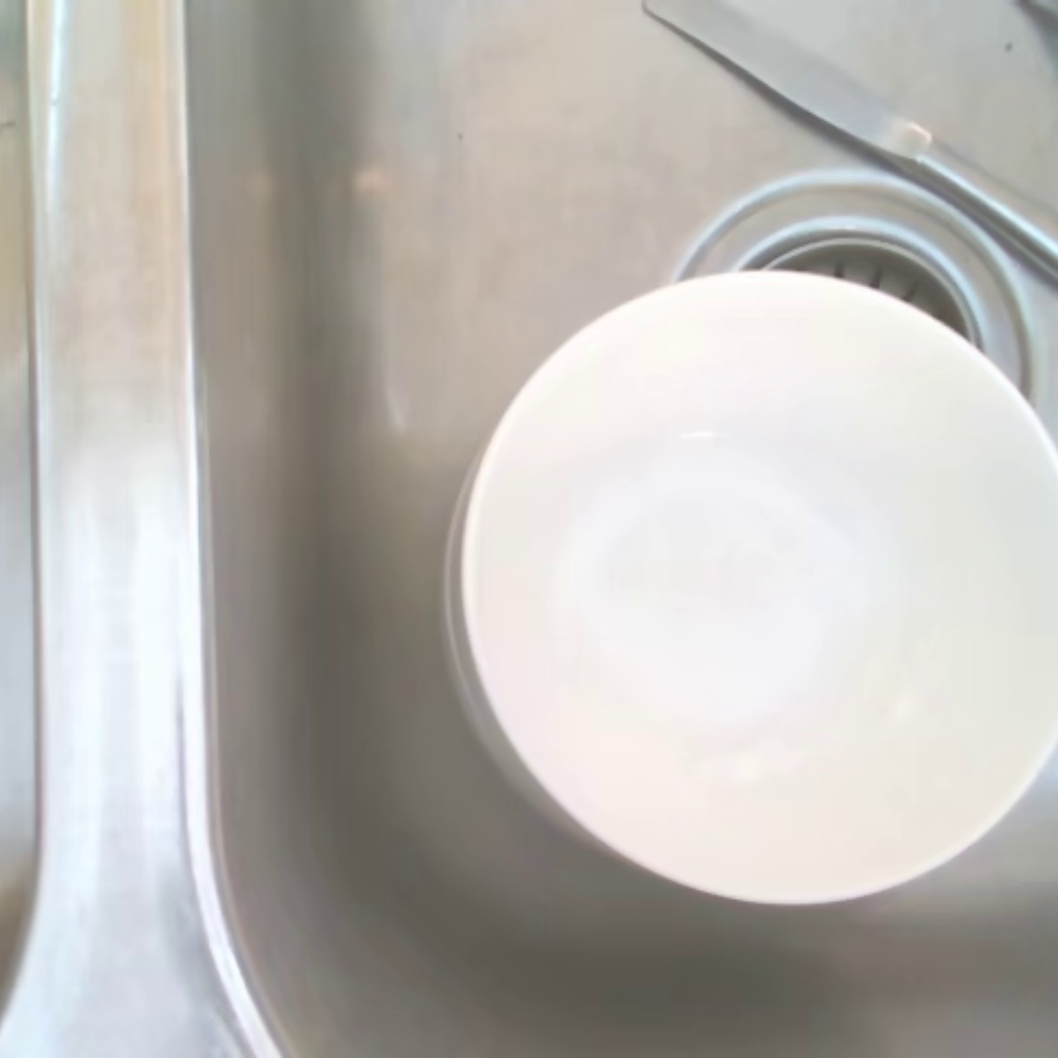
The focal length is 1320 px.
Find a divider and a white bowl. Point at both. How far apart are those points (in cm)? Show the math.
Divider: pixel (111, 532), depth: about 22.7 cm
White bowl: pixel (774, 583), depth: about 35.1 cm
Difference across the image: about 14.9 cm
Depth difference = 35.1 - 22.7 = 12.4 cm
Straight-line distance = sqrt(difference across the image^2 + depth difference^2) = sqrt(14.9^2 + 12.4^2) = 19.4 cm
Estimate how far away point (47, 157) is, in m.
0.235
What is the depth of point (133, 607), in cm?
22.6
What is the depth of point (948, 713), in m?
0.335
